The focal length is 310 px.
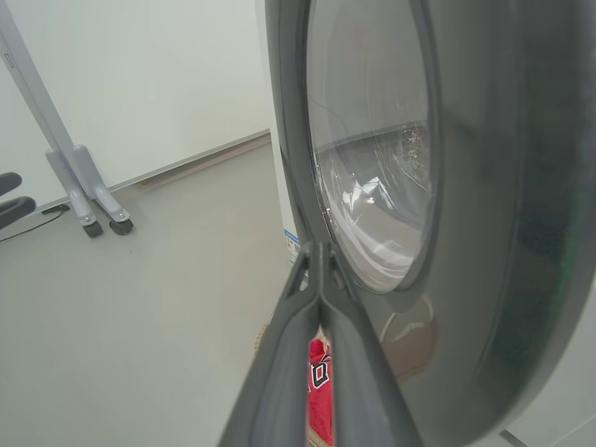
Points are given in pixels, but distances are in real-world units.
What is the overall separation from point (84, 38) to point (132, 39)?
10.8cm

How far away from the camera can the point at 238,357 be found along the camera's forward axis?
0.526 metres

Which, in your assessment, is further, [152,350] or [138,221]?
[138,221]

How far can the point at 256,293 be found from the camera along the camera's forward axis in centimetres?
62.6

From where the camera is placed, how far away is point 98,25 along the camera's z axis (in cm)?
74.0

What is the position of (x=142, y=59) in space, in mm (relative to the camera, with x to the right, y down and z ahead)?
(-406, -427, 793)

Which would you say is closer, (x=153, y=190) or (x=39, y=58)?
(x=39, y=58)

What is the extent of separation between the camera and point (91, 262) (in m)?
0.739

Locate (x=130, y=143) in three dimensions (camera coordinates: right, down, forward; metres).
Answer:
(-0.478, -0.228, 0.876)

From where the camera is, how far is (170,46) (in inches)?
32.63

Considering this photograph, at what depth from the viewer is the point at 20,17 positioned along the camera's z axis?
0.666 meters

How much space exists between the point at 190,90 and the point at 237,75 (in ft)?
0.529

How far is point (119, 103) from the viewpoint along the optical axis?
2.659ft

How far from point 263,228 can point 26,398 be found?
0.534 meters

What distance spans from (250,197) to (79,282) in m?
0.457

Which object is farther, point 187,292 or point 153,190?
point 153,190

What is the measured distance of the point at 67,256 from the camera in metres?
0.771

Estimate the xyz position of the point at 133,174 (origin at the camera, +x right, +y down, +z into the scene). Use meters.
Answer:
(-0.490, -0.144, 0.916)

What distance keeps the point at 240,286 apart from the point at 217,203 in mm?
331

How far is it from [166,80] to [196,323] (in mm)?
661

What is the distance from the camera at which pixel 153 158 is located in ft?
3.054
